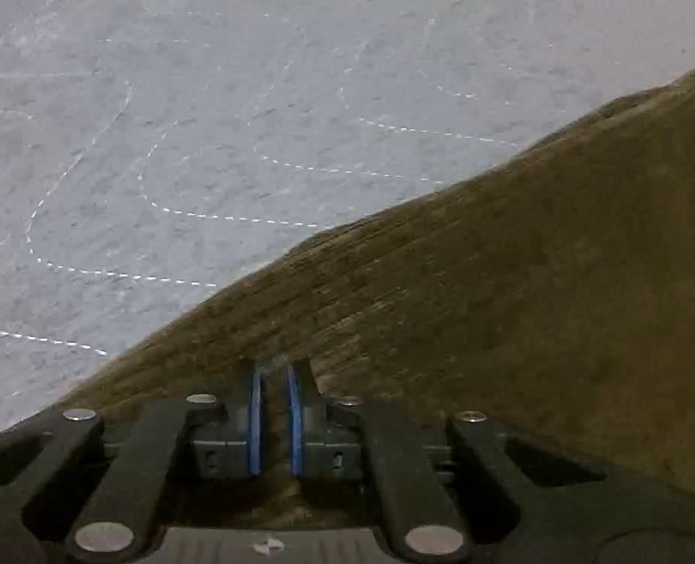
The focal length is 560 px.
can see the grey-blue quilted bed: Yes
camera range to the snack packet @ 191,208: No snack packet visible
